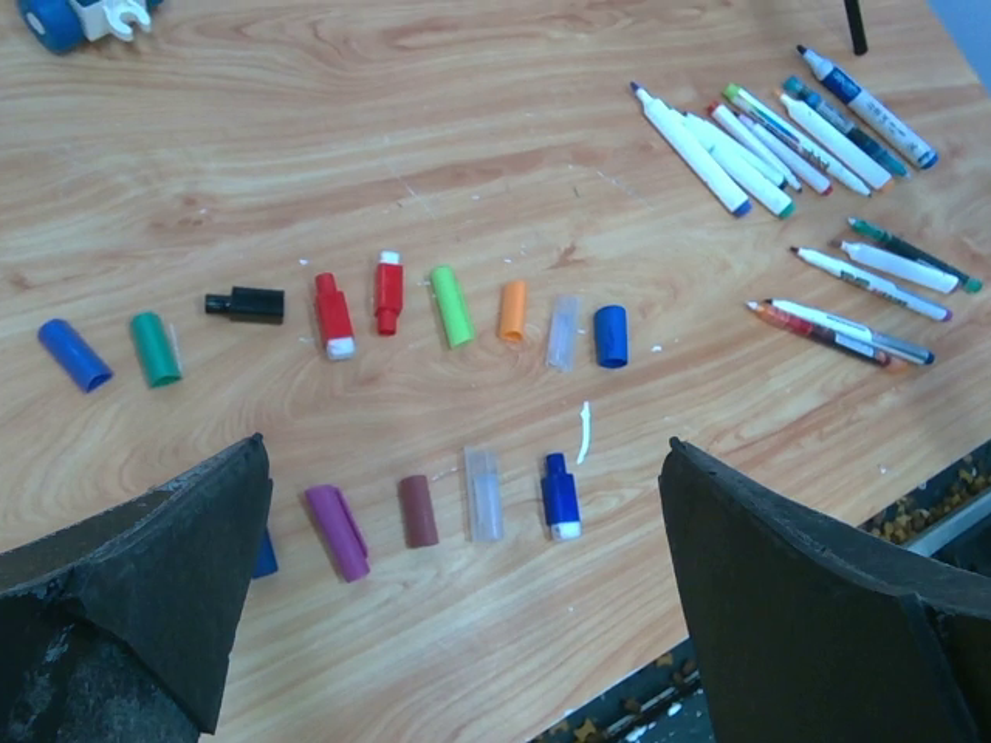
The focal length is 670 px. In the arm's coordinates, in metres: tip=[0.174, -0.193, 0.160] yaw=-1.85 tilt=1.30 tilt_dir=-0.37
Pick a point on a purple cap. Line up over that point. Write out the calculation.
Purple cap: at (332, 511)
Spot straight below the gripper: (356, 546)
Offset right in the picture ≈ -0.011 m
Offset up in the picture ≈ 0.013 m
Picture right, in the arm's axes = (cos(yaw), sin(yaw)) = (cos(-1.85), sin(-1.85)) = (-0.276, -0.961)
Picture up, in the arm's axes = (-sin(yaw), cos(yaw)) = (0.961, -0.276)
Move = offset right × picture right + offset up × picture up = -0.011 × (-0.276, -0.961) + 0.013 × (0.961, -0.276) = (0.016, 0.007) m
Goal = tip + move = (0.174, -0.193) + (0.016, 0.007) = (0.190, -0.186) m
Distance to move = √(0.016² + 0.007²) = 0.017 m
Lined up to begin with (within 0.02 m)? 0.017 < 0.02, so yes
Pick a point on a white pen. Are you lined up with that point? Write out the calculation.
White pen: at (665, 119)
Spot straight below the gripper: (356, 546)
Offset right in the picture ≈ 0.176 m
Offset up in the picture ≈ 0.276 m
Picture right, in the arm's axes = (cos(yaw), sin(yaw)) = (cos(-1.85), sin(-1.85)) = (-0.276, -0.961)
Picture up, in the arm's axes = (-sin(yaw), cos(yaw)) = (0.961, -0.276)
Move = offset right × picture right + offset up × picture up = 0.176 × (-0.276, -0.961) + 0.276 × (0.961, -0.276) = (0.217, -0.245) m
Goal = tip + move = (0.174, -0.193) + (0.217, -0.245) = (0.391, -0.438) m
Distance to move = √(0.217² + (-0.245)²) = 0.327 m
Lined up (within 0.02 m)? 0.327 ≥ 0.02, so no
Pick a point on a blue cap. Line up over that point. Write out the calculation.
Blue cap: at (609, 318)
Spot straight below the gripper: (356, 546)
Offset right in the picture ≈ 0.123 m
Offset up in the picture ≈ 0.125 m
Picture right, in the arm's axes = (cos(yaw), sin(yaw)) = (cos(-1.85), sin(-1.85)) = (-0.276, -0.961)
Picture up, in the arm's axes = (-sin(yaw), cos(yaw)) = (0.961, -0.276)
Move = offset right × picture right + offset up × picture up = 0.123 × (-0.276, -0.961) + 0.125 × (0.961, -0.276) = (0.086, -0.153) m
Goal = tip + move = (0.174, -0.193) + (0.086, -0.153) = (0.260, -0.346) m
Distance to move = √(0.086² + (-0.153)²) = 0.176 m
Lined up to begin with (within 0.02 m)? 0.176 ≥ 0.02, so no
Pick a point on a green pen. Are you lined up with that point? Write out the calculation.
Green pen: at (864, 228)
Spot straight below the gripper: (356, 546)
Offset right in the picture ≈ 0.336 m
Offset up in the picture ≈ 0.235 m
Picture right, in the arm's axes = (cos(yaw), sin(yaw)) = (cos(-1.85), sin(-1.85)) = (-0.276, -0.961)
Picture up, in the arm's axes = (-sin(yaw), cos(yaw)) = (0.961, -0.276)
Move = offset right × picture right + offset up × picture up = 0.336 × (-0.276, -0.961) + 0.235 × (0.961, -0.276) = (0.133, -0.388) m
Goal = tip + move = (0.174, -0.193) + (0.133, -0.388) = (0.307, -0.581) m
Distance to move = √(0.133² + (-0.388)²) = 0.410 m
Lined up (within 0.02 m)? 0.410 ≥ 0.02, so no
